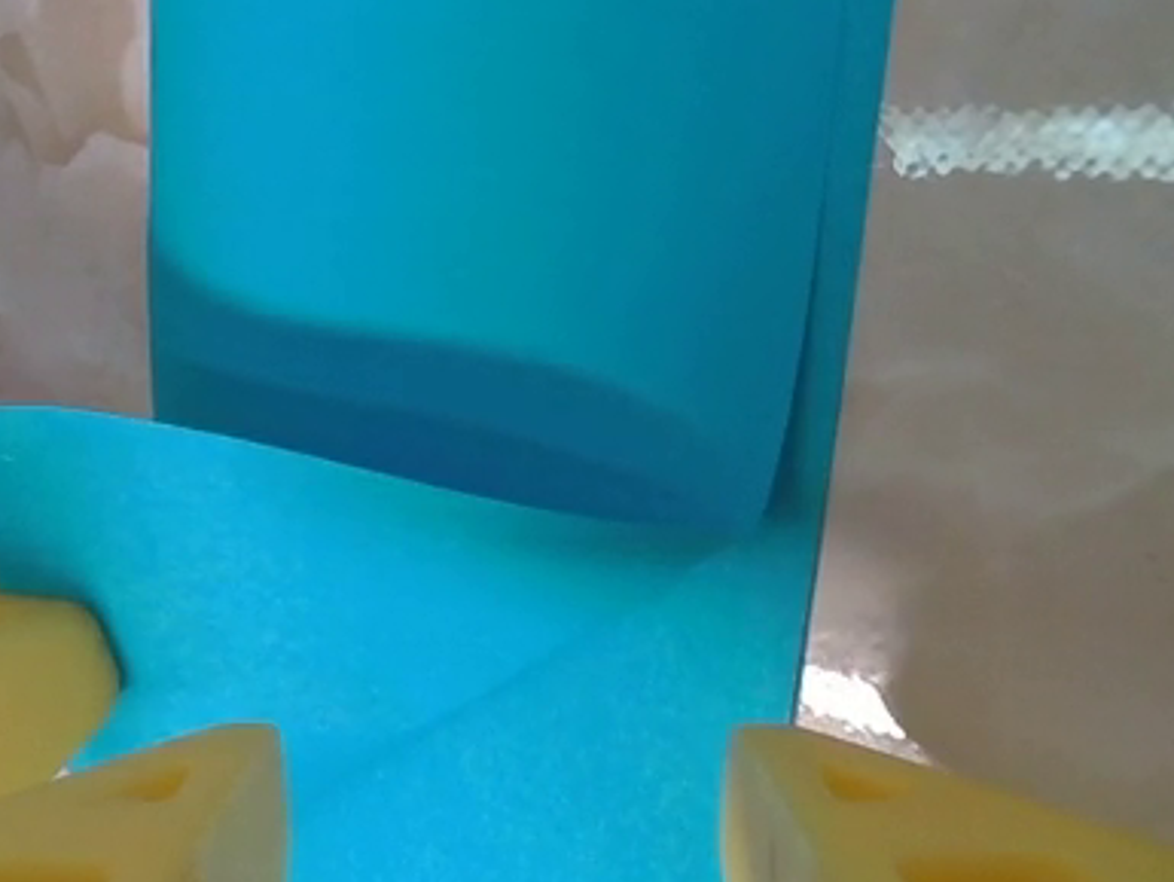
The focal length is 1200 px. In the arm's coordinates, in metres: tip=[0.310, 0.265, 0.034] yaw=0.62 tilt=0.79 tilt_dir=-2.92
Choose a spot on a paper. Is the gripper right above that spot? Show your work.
Paper: at (501, 41)
Spot straight below the gripper: (690, 673)
Error right in the picture ≈ -0.020 m
Error up in the picture ≈ 0.058 m
Picture right, in the arm's axes = (cos(yaw), sin(yaw)) = (cos(0.62), sin(0.62)) = (0.814, 0.581)
Picture up, in the arm's axes = (-sin(yaw), cos(yaw)) = (-0.581, 0.814)
Move = error right × picture right + error up × picture up = -0.020 × (0.814, 0.581) + 0.058 × (-0.581, 0.814) = (-0.050, 0.036) m
Goal = tip + move = (0.310, 0.265) + (-0.050, 0.036) = (0.260, 0.301) m
Length of the move = √((-0.050)² + 0.036²) = 0.062 m
Lined up (within 0.02 m)? 0.062 ≥ 0.02, so no
